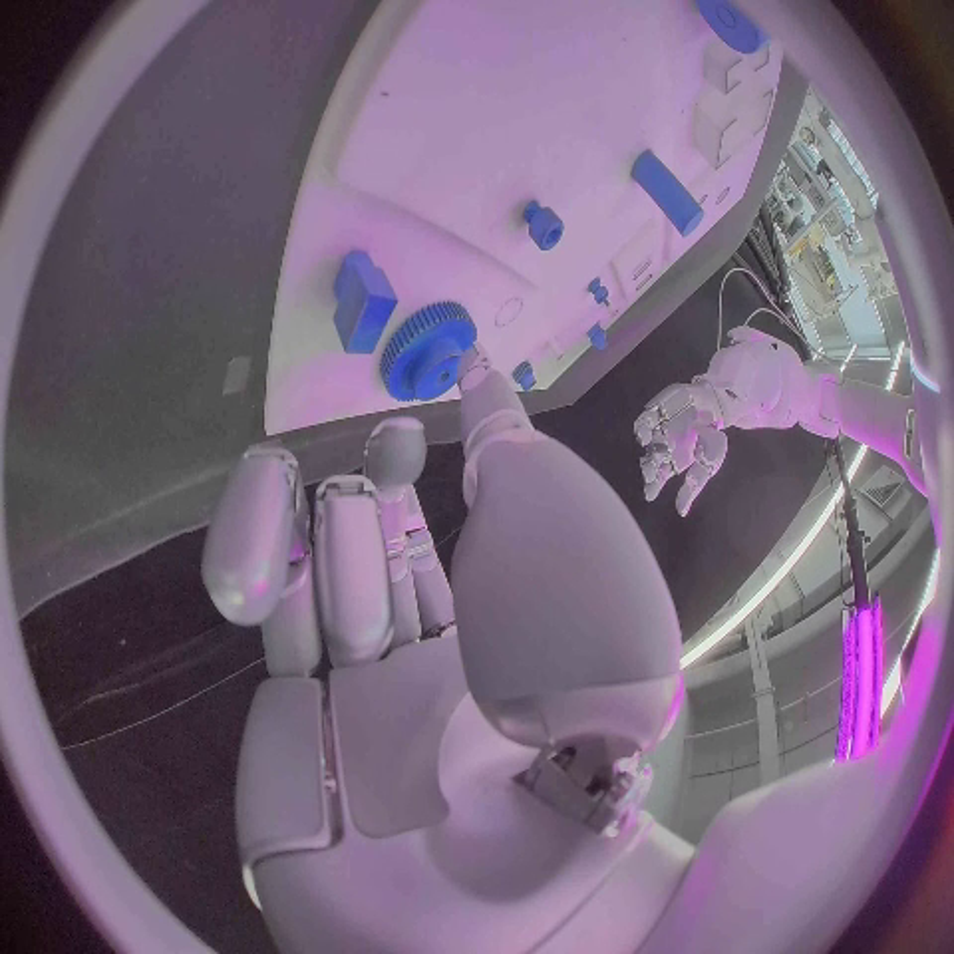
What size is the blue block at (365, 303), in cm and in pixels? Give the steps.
Real size ≈ 3.0 cm
Edge pixels: (365, 253), (365, 352)
Size in the image = 352 - 253 = 99 px
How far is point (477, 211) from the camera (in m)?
0.081
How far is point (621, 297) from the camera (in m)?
0.265
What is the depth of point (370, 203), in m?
0.067
